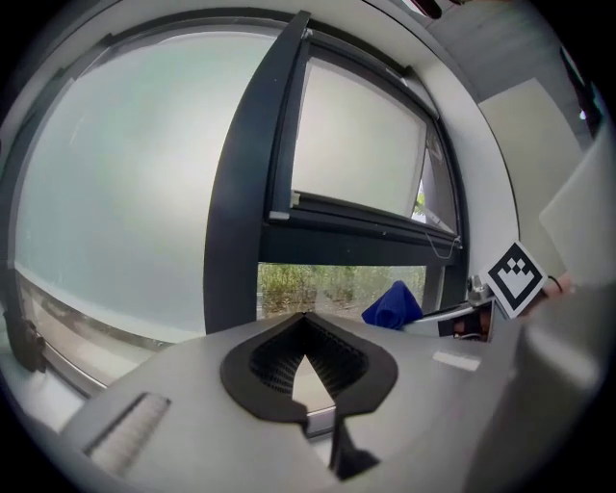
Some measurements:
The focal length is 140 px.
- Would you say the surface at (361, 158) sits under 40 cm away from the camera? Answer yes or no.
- No.
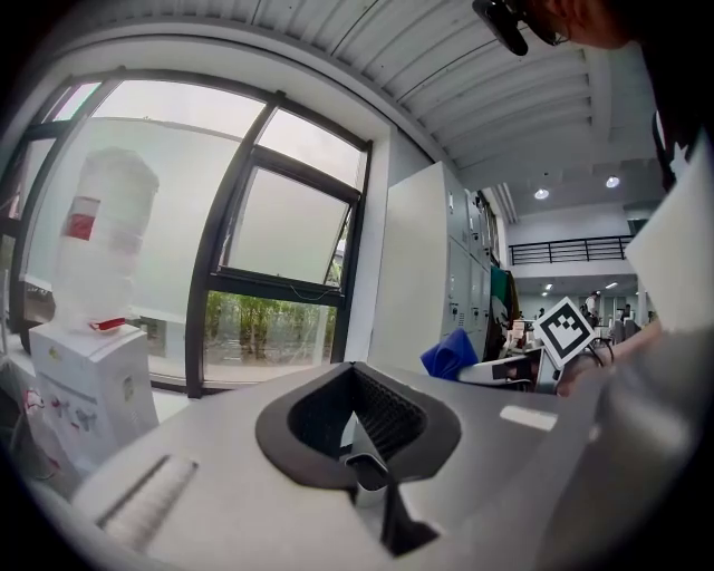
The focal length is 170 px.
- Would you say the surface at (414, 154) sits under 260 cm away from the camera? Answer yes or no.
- Yes.
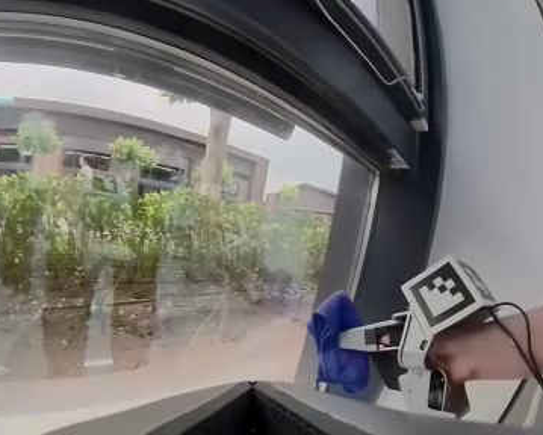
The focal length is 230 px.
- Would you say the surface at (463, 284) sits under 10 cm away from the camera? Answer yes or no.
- No.
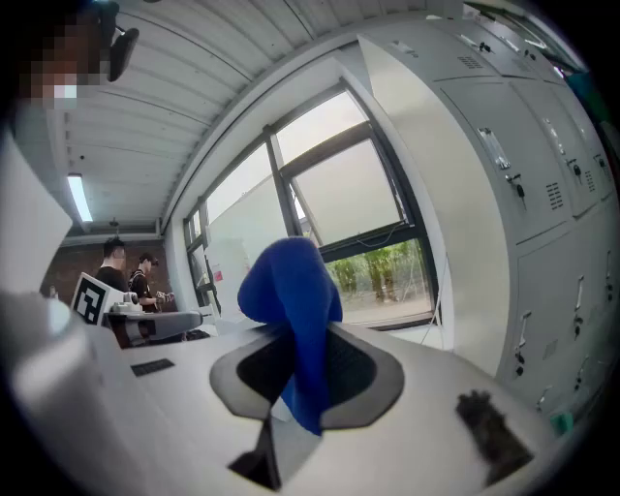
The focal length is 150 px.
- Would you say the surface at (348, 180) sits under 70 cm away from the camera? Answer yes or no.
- No.
